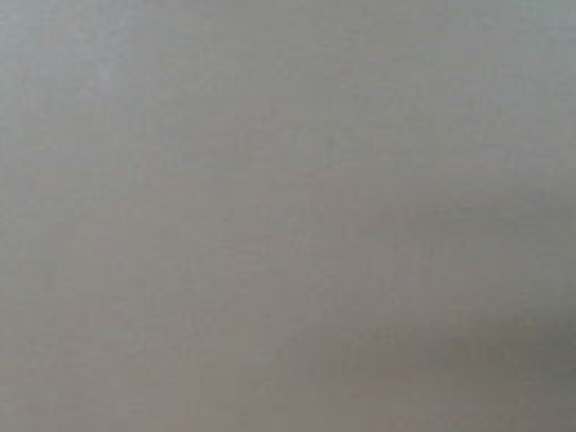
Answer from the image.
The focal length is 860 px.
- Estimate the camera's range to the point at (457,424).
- 64.0 centimeters.
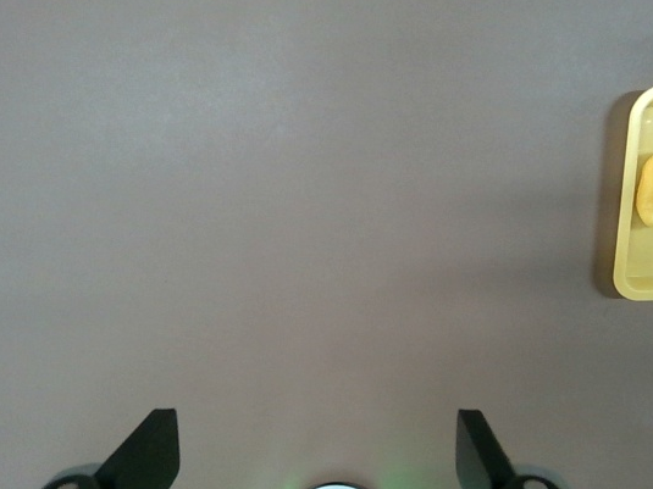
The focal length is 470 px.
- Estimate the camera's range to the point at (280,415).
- 68.0 centimeters.
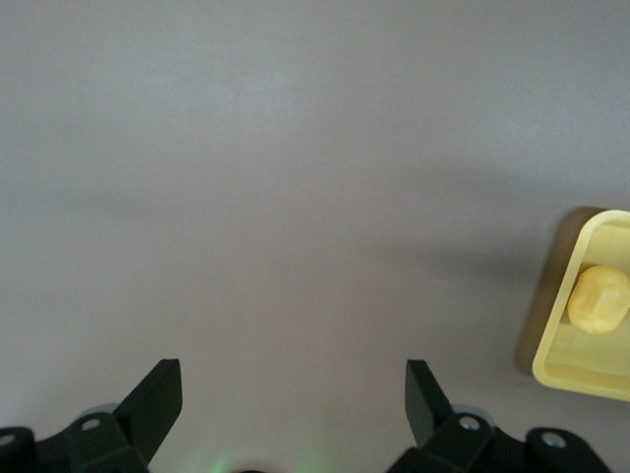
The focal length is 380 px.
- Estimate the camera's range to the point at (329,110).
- 49.0 centimeters.
